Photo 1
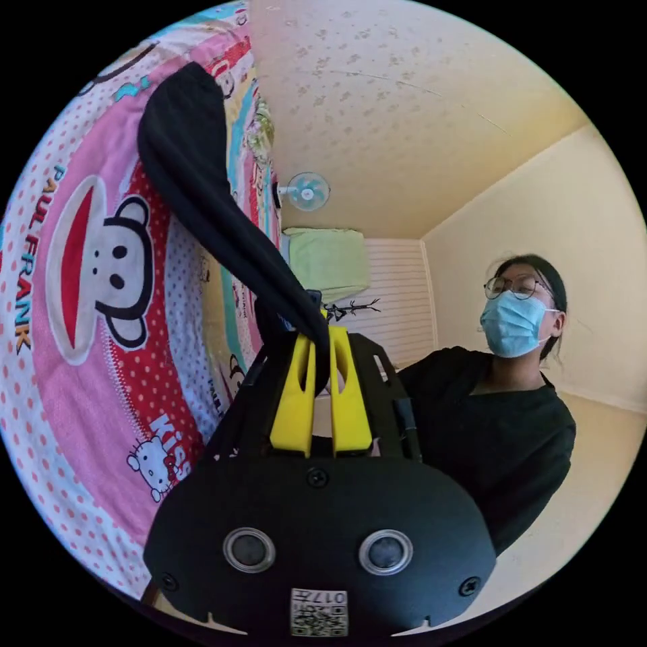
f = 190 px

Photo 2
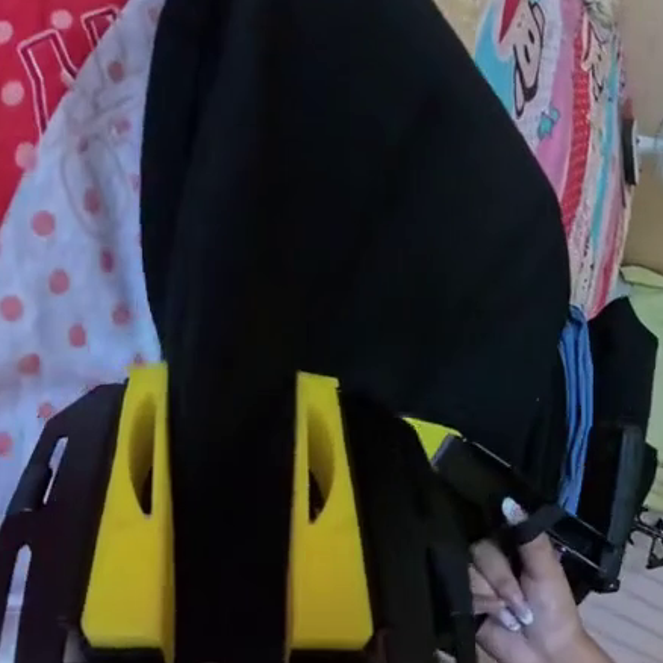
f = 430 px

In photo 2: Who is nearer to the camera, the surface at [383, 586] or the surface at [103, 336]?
the surface at [383, 586]
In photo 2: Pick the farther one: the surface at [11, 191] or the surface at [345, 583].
the surface at [11, 191]
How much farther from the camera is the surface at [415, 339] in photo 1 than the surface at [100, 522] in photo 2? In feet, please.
8.1 feet
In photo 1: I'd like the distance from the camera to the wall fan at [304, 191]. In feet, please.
approximately 3.9 feet
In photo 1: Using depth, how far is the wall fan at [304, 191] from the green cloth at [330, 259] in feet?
approximately 3.4 feet
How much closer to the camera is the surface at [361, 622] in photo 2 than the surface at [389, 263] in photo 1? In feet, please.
8.0 feet
